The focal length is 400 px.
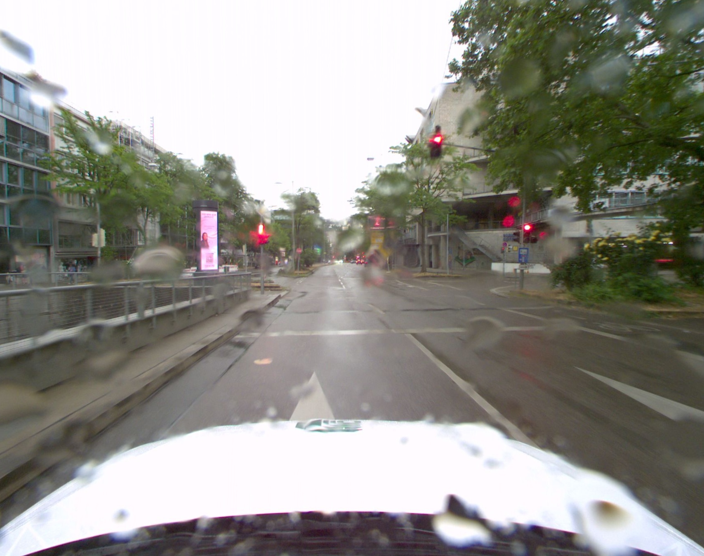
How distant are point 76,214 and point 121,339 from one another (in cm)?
3159

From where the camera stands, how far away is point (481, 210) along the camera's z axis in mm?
62725

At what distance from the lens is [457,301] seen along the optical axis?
50.7 ft

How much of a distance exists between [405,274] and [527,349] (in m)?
35.9

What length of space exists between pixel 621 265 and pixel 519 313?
4199mm

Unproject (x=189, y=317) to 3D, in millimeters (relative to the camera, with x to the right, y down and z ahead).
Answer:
(-3829, 909, 9093)

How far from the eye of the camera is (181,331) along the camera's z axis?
827 cm

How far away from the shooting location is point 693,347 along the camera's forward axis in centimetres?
720

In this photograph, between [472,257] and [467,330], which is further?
[472,257]

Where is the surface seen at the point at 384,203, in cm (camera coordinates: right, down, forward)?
(306, -740, 4024)

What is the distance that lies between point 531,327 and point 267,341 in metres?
5.81

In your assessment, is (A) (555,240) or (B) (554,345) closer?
(B) (554,345)

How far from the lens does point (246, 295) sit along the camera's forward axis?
15.2 meters

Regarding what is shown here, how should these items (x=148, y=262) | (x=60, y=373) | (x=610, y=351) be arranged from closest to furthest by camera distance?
(x=60, y=373)
(x=610, y=351)
(x=148, y=262)

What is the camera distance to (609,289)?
40.8 feet

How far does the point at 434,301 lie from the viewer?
51.8 feet

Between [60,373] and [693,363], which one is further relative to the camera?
[693,363]

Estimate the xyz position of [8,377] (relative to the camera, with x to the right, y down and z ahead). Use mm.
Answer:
(-3469, 993, 3803)

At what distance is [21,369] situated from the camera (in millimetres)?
4027

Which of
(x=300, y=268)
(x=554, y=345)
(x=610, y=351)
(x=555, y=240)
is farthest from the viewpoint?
(x=300, y=268)

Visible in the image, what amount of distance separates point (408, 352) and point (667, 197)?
66.4 ft

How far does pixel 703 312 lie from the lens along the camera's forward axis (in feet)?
35.2

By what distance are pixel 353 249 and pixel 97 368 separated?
141 ft
